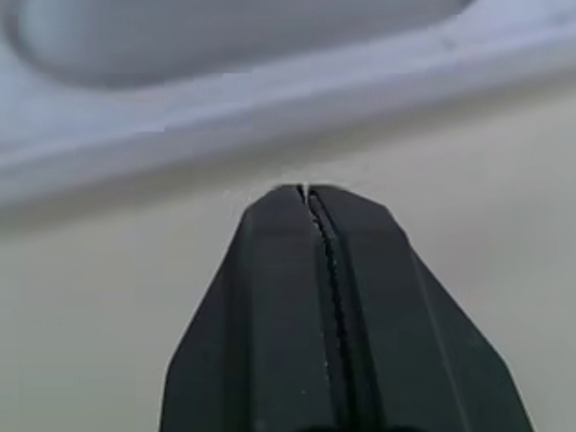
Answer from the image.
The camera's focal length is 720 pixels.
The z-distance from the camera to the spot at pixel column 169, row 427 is 0.063 m.
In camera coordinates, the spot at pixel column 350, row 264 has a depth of 0.074 m.
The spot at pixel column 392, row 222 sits 0.083 m from the camera.
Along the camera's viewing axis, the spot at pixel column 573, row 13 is 0.215 m out.
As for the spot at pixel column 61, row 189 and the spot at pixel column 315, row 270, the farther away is the spot at pixel column 61, row 189.
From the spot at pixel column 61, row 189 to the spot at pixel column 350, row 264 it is 0.117 m.
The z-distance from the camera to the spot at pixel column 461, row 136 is 0.193 m.
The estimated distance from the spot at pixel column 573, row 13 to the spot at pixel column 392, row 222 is 0.163 m.
